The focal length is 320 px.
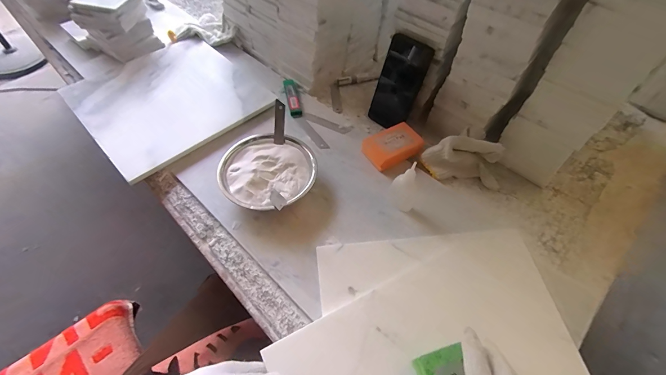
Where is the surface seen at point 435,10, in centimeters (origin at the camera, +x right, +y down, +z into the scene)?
(15.7, -27.0, 49.1)

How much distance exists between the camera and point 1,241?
133.5 cm

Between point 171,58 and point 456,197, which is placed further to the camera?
point 171,58

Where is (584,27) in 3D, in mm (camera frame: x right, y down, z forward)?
(311, -198, 397)

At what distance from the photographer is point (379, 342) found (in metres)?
0.381

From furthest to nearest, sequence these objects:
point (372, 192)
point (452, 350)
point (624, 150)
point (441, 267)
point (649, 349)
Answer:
point (649, 349) → point (624, 150) → point (372, 192) → point (441, 267) → point (452, 350)

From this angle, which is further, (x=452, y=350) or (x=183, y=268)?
(x=183, y=268)

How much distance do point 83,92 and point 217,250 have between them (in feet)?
1.502

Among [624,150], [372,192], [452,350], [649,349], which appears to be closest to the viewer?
[452,350]

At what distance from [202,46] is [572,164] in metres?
0.813

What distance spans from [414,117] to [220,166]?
383 mm

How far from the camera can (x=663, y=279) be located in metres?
1.332

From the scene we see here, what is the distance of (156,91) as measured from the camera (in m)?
0.642

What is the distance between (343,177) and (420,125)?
0.765 feet

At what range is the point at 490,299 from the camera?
1.420ft

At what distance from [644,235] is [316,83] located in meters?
1.747

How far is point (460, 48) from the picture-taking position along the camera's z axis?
19.61 inches

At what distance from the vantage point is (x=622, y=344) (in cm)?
128.5

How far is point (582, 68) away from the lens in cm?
43.1

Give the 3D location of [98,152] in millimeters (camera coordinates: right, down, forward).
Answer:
(-1115, -167, 1526)

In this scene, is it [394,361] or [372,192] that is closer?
[394,361]

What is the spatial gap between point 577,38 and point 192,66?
67.9cm

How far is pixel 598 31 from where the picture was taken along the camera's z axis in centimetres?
39.5
